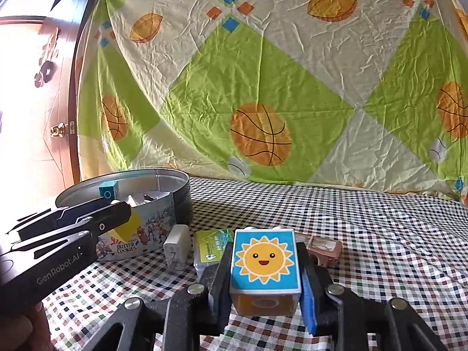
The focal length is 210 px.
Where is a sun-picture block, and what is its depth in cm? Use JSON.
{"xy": [266, 285], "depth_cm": 8.5}
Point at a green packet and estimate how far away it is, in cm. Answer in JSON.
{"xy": [209, 243], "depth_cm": 23.9}
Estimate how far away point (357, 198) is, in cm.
46.7
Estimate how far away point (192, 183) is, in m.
0.56
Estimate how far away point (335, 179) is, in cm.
52.4
